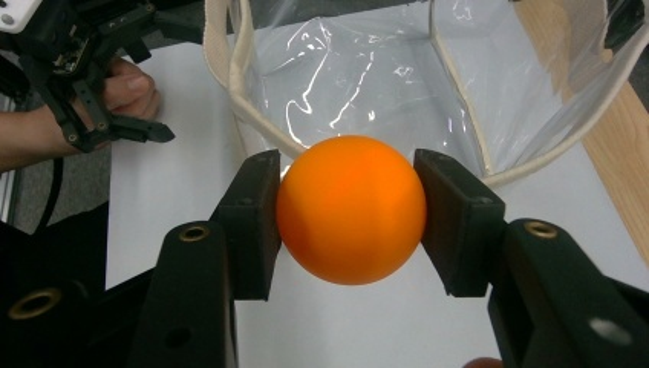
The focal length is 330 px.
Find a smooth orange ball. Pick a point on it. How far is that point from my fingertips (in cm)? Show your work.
Where the fingertips would meet: at (350, 203), depth ~ 11.2 cm
Smooth orange ball: at (349, 195), depth ~ 8.7 cm
Ahead = object depth - fingertip depth = 8.7 - 11.2 = -2.5 cm
Right of the fingertips ~ -0.2 cm
Down from the fingertips ~ -0.3 cm
Straight-line distance = sqrt(ahead**2 + right**2 + down**2) = sqrt((-2.5)**2 + (-0.2)**2 + (-0.3)**2) = 2.5 cm
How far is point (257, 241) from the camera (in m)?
0.078
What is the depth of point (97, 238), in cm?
45.0
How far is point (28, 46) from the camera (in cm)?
23.8
